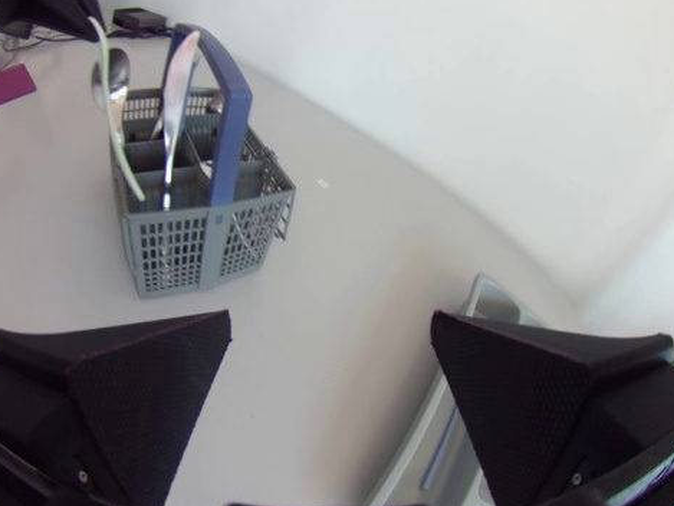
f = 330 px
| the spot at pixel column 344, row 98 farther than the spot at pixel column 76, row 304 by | 18.8 inches |
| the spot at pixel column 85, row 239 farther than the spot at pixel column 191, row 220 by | 2.1 inches |
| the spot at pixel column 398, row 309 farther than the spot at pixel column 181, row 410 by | 13.2 inches |
